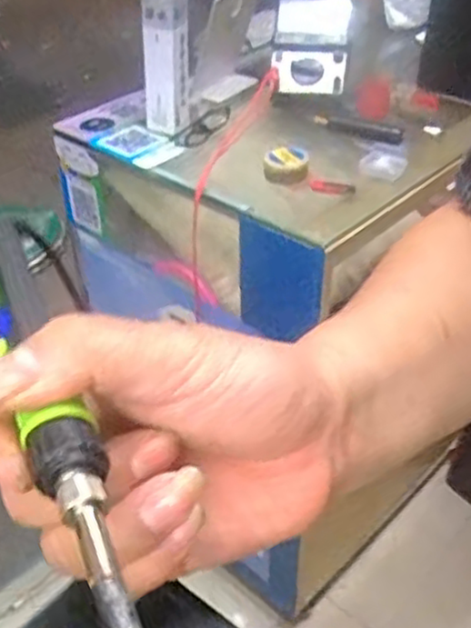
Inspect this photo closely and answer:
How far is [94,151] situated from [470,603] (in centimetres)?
105.7

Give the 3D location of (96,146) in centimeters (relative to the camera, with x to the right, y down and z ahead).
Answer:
(-20.3, -24.3, 103.1)

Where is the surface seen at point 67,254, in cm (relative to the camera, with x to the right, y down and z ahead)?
(-42.1, -15.0, 175.4)

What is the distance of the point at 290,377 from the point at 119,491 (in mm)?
67

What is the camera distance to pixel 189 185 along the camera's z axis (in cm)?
99.6

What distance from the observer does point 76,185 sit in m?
1.080

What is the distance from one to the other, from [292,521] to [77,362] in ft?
0.341

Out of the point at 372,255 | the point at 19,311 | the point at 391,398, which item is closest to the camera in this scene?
the point at 391,398

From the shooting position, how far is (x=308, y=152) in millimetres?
935

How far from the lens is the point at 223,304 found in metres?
1.041

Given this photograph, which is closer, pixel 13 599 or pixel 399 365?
pixel 399 365

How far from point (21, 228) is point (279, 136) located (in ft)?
3.196

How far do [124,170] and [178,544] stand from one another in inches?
35.41

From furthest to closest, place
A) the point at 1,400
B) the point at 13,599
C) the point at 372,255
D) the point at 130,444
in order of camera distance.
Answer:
the point at 13,599 > the point at 372,255 > the point at 130,444 > the point at 1,400

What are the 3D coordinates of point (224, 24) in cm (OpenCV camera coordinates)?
(-1.9, -44.5, 110.7)

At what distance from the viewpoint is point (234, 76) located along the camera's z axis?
1.230 metres

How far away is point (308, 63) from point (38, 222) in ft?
3.172

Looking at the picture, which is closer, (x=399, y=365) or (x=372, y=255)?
(x=399, y=365)

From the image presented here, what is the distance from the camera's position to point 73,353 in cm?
19.8

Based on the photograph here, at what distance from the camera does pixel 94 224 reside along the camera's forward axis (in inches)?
43.42

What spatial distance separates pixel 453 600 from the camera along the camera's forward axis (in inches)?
52.40

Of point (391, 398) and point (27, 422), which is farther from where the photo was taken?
point (391, 398)

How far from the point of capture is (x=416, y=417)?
0.309 m
